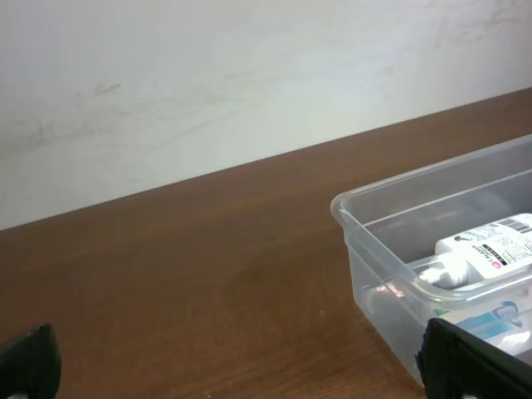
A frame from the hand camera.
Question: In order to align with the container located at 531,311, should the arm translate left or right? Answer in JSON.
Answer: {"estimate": "right"}

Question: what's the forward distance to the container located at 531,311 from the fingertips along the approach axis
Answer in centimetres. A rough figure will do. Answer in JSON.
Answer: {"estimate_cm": 12}

